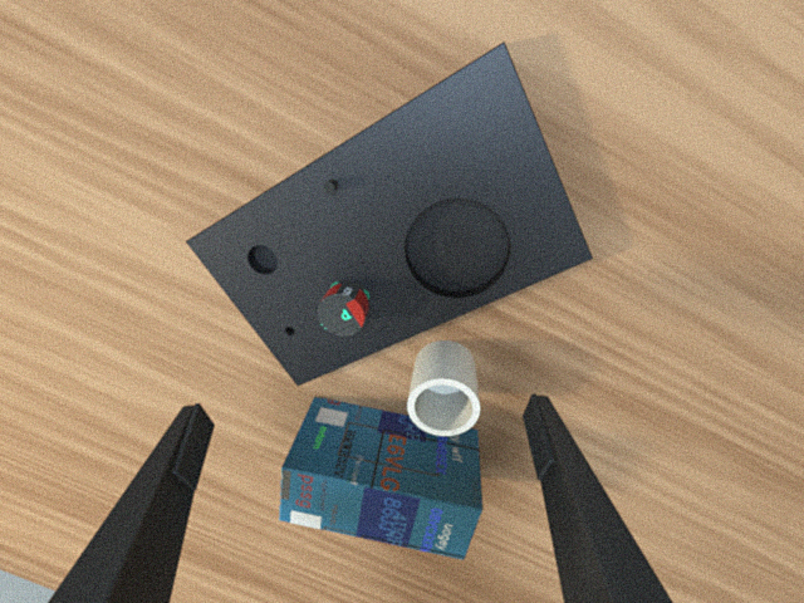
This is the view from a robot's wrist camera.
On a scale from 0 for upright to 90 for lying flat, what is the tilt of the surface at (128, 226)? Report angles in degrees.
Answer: 90°
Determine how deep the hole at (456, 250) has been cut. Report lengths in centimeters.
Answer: 0.8 cm
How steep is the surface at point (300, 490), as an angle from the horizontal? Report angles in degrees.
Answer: 0°
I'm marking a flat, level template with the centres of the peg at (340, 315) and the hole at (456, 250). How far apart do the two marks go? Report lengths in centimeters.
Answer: 5.6 cm
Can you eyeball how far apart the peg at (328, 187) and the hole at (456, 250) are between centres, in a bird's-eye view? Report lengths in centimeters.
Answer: 6.0 cm
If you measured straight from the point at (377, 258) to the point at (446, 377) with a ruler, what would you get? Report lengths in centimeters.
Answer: 6.2 cm
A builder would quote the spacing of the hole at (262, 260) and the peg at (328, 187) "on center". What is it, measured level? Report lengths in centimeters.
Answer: 5.1 cm
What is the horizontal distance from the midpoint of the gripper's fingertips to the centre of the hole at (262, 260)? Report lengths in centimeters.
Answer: 6.6 cm
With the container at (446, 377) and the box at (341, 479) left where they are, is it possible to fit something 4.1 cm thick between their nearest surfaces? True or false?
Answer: false
